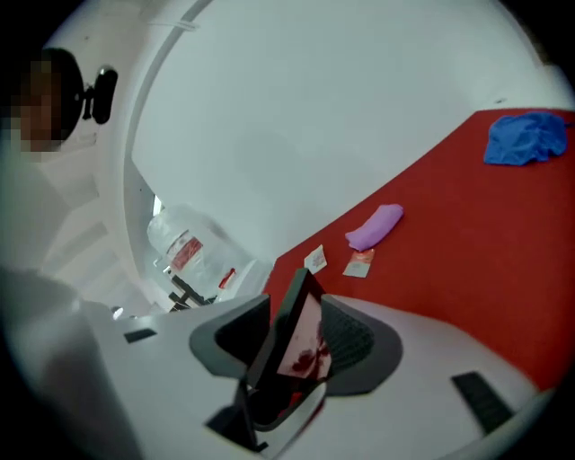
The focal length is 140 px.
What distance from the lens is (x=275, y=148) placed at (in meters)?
0.46

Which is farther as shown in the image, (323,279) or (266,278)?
(266,278)

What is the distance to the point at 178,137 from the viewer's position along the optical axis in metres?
0.50

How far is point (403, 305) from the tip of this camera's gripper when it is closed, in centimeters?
18.5

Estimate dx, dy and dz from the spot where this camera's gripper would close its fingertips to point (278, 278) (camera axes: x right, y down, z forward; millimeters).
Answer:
(-42, 146, 425)

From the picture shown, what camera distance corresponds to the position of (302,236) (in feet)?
2.00

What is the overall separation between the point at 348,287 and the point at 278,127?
1.762 feet

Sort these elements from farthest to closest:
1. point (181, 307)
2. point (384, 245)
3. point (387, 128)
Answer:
1. point (181, 307)
2. point (387, 128)
3. point (384, 245)

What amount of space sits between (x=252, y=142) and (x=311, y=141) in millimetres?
227

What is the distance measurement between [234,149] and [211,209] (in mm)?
344

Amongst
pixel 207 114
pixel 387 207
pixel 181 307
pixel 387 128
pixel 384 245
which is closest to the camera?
pixel 384 245

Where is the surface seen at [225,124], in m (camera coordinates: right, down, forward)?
(-0.262, -0.429, 0.443)

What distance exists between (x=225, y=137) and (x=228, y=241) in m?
0.52

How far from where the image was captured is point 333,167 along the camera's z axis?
17.48 inches

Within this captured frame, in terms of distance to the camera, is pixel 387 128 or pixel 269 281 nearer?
pixel 387 128

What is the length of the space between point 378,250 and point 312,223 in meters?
0.33

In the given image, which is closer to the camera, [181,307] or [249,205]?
[249,205]

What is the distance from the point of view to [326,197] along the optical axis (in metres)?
0.50

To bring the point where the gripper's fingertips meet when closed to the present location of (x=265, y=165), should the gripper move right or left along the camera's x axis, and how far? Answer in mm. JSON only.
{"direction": "left", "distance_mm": 89}

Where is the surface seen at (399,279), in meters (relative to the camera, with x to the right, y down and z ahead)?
(0.180, 0.084, 0.181)

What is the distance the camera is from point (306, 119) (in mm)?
386

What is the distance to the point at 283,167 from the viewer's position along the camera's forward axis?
48.5 cm

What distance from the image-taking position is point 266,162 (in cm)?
48.9

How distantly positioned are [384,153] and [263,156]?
440 millimetres

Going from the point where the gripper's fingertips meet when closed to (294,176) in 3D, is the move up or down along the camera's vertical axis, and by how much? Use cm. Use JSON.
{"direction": "up", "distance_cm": 25.2}

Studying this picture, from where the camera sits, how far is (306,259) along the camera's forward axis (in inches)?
18.34

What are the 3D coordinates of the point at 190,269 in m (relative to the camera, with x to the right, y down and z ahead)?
(-0.417, 0.168, 0.485)
